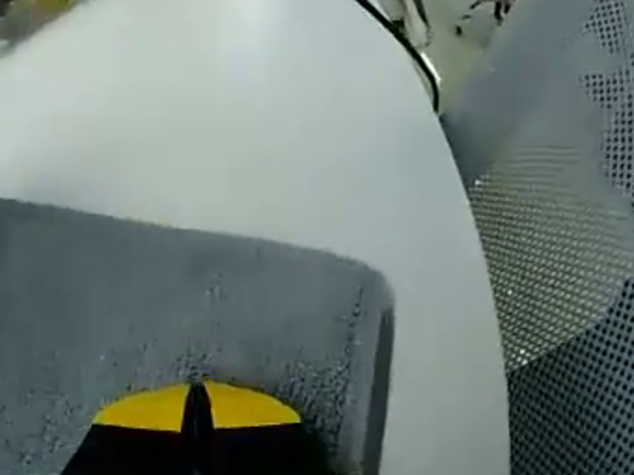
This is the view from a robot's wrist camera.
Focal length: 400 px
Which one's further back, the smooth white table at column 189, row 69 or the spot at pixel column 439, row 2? The spot at pixel column 439, row 2 is farther.
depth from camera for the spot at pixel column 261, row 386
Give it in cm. Close to 11.7 centimeters.
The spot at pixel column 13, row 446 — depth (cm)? Approximately 9.2 centimeters.
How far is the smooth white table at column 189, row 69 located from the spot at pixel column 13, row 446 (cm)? Around 26.4 centimeters.
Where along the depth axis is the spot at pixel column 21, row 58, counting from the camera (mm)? I'd say 295 millimeters.
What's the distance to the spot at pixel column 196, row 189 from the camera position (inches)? 7.2 inches.
